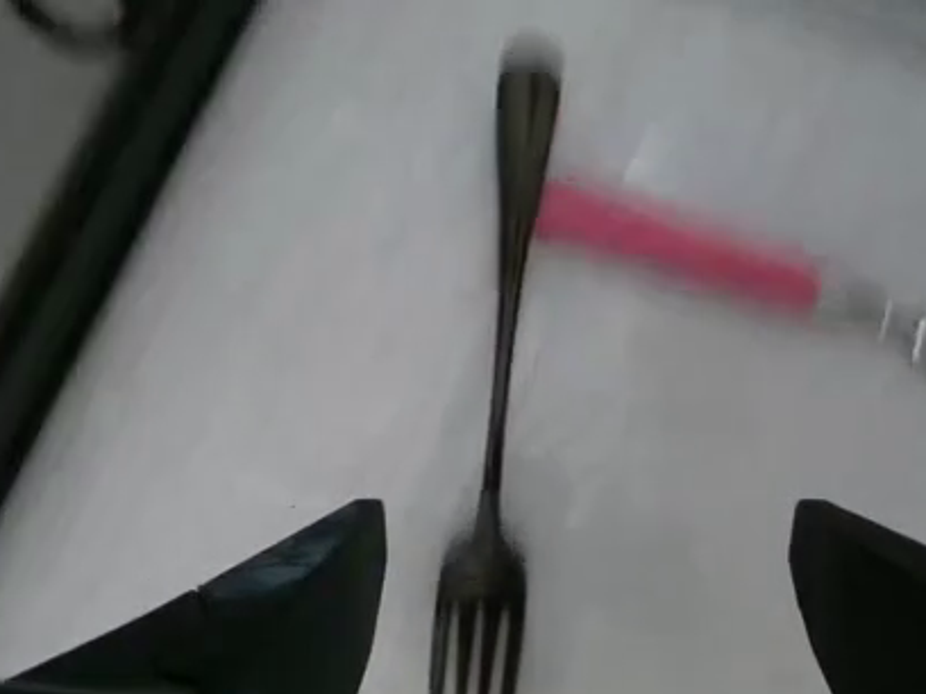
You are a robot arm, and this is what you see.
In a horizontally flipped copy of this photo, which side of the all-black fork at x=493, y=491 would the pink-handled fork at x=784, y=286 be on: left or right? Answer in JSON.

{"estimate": "left"}

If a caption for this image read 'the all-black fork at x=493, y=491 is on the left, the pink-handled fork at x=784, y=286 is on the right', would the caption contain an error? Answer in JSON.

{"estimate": "no"}

